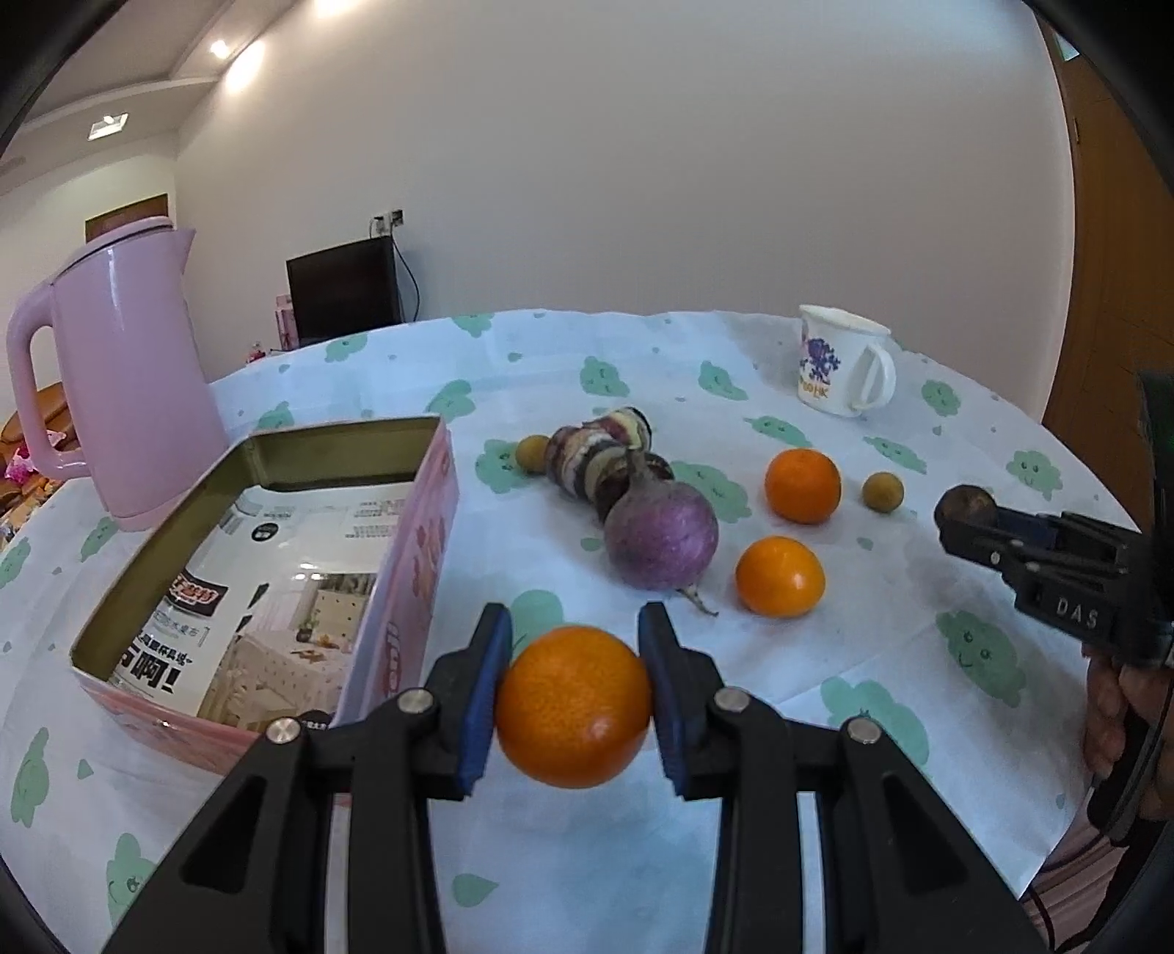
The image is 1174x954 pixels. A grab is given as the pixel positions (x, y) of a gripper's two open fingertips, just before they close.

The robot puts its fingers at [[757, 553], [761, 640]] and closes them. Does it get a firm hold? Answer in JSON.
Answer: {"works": true}

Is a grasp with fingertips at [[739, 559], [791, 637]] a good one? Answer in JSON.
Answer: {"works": true}

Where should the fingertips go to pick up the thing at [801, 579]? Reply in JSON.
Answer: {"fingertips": [[737, 542], [763, 658]]}

